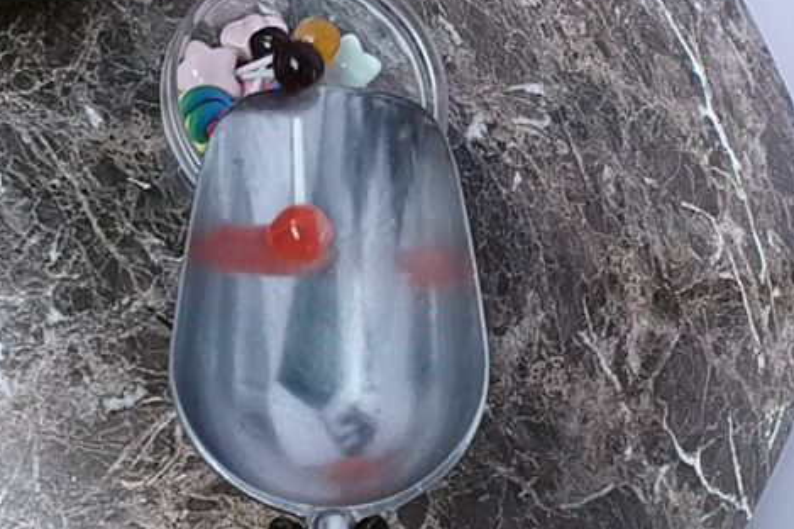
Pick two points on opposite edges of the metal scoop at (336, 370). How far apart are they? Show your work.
Real size ≈ 5.8 cm
Edge pixels: (171, 370), (486, 370)
Size in the image = 486 - 171 = 315 px
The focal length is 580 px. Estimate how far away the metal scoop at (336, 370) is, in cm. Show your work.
Distance from the camera = focal length · real size / size in the image = 580 · 5.8 / 315 = 10.7 cm
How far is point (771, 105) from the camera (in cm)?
36.5
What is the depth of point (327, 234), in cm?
12.0
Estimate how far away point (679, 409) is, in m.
0.30
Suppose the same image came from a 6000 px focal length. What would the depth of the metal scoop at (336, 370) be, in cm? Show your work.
Distance from the camera = focal length · real size / size in the image = 6000 · 5.8 / 315 = 110.5 cm
